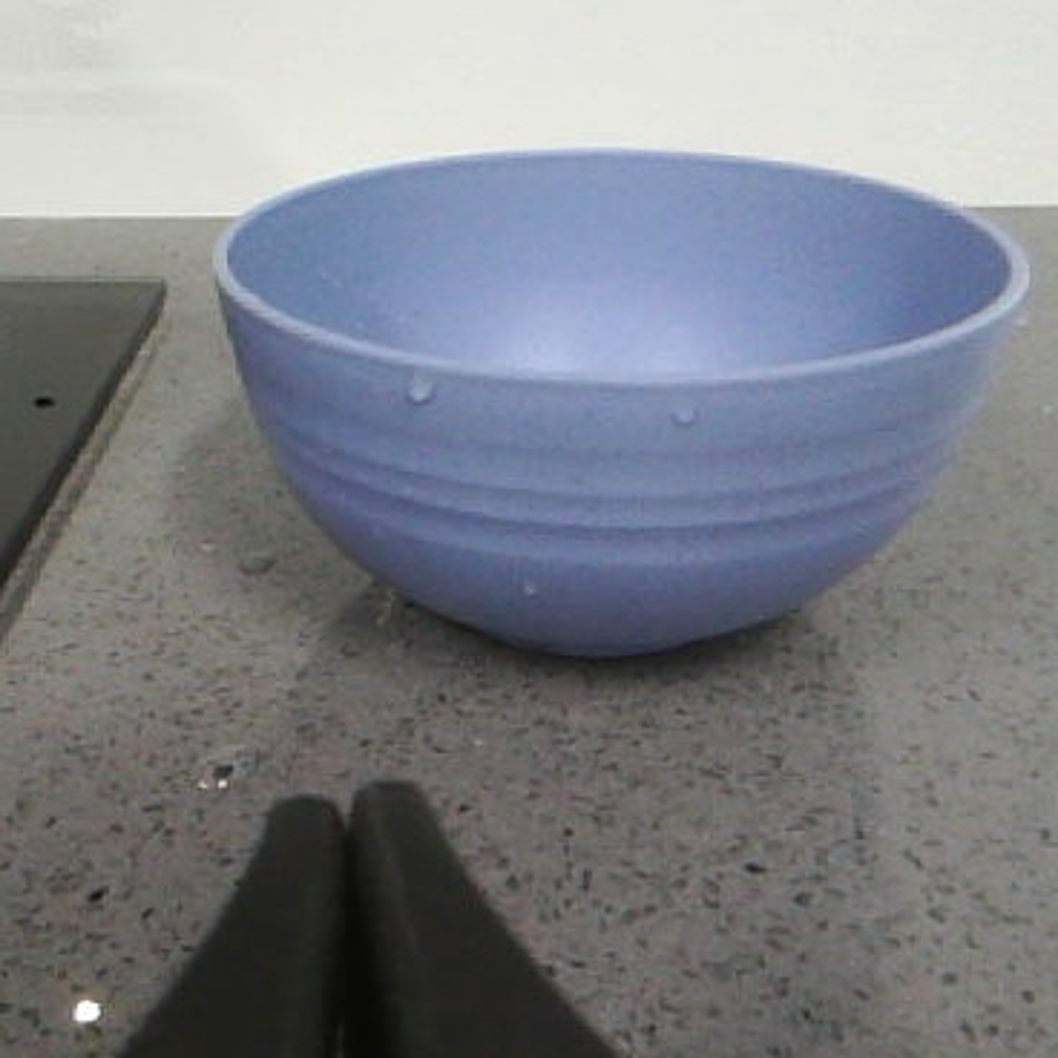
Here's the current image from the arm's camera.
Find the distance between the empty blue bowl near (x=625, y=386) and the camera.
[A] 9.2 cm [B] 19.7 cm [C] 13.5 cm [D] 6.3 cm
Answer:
B
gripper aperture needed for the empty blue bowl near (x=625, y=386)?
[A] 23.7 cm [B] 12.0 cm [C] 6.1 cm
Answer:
B
